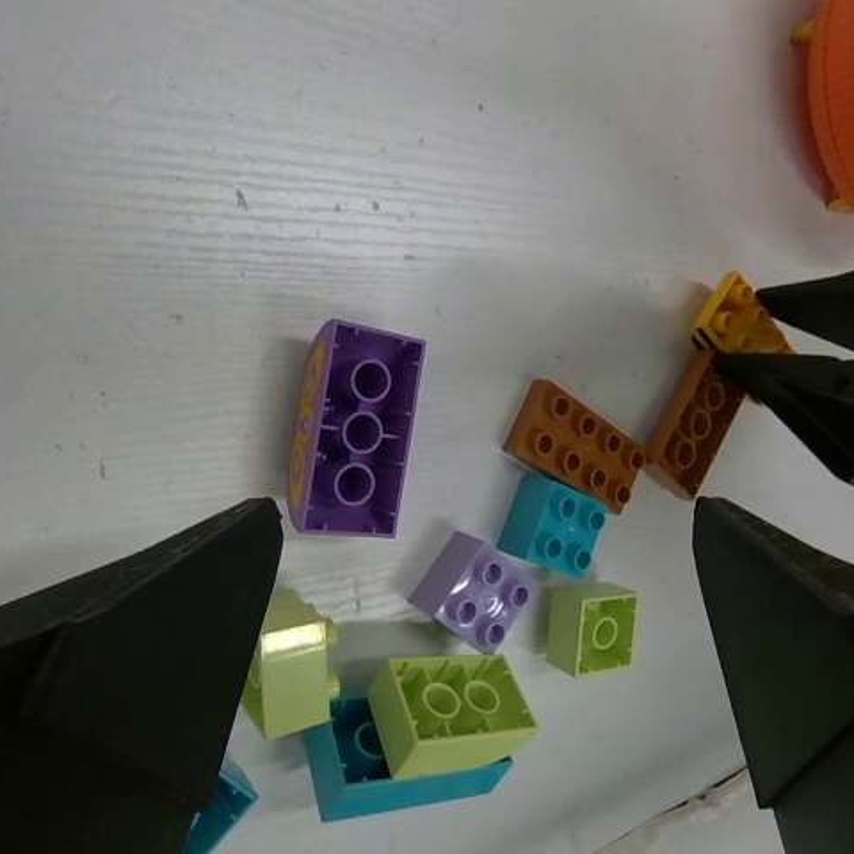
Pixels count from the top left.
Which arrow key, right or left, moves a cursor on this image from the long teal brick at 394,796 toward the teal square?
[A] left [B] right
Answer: B
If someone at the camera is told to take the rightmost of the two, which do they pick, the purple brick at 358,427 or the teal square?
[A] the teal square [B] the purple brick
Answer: A
